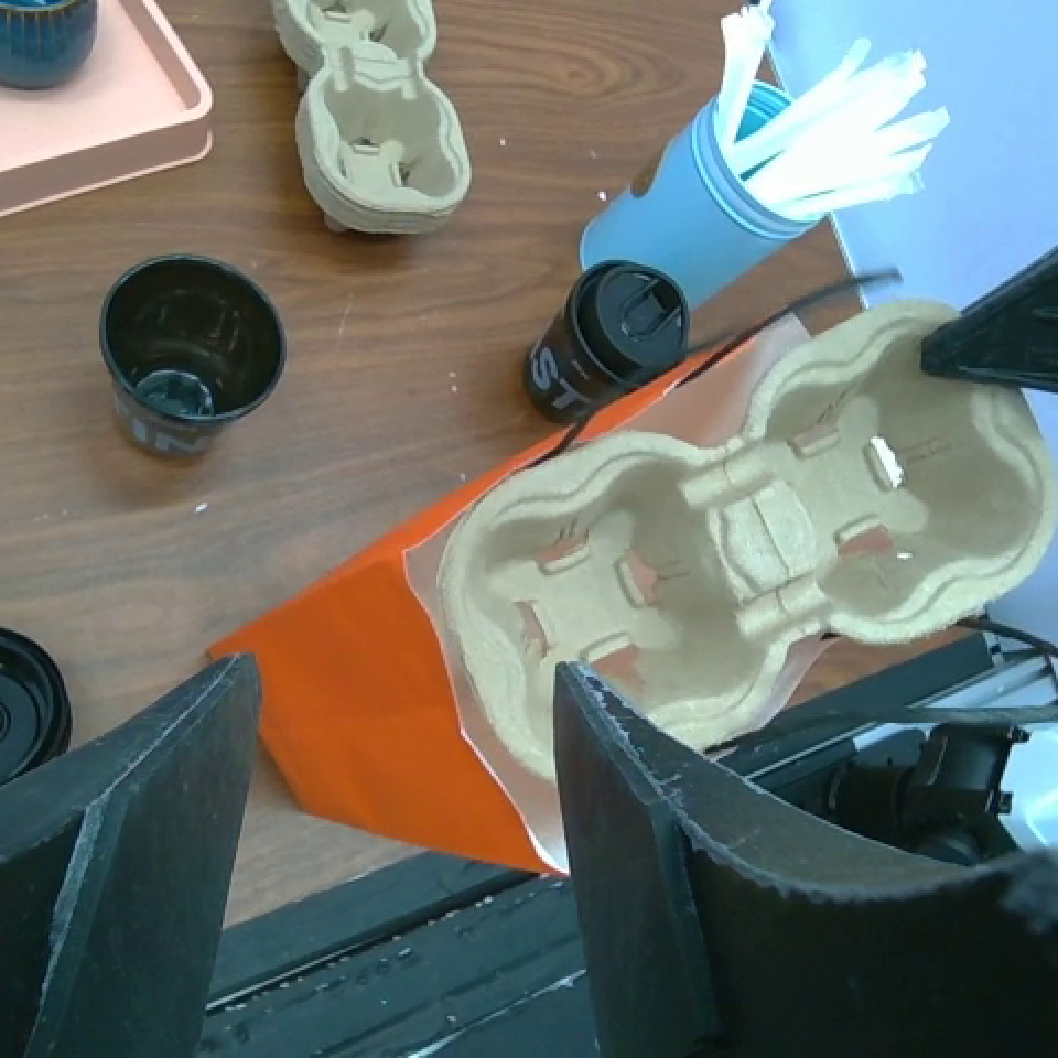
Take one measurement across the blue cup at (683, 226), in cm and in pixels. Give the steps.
Real span ≈ 9.8 cm
Edges: (641, 174), (728, 282)
Apparent span = √((728 - 641)² + (282 - 174)²) = 139 px
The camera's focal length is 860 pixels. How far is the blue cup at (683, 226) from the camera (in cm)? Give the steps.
Depth = focal length · real span / apparent span = 860 · 9.8 / 139 = 60.6 cm
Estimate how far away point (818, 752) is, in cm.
65.0
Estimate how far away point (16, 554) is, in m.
0.453
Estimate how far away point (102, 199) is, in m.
0.522
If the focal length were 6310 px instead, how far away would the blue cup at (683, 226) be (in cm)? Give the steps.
Depth = focal length · real span / apparent span = 6310 · 9.8 / 139 = 444.9 cm
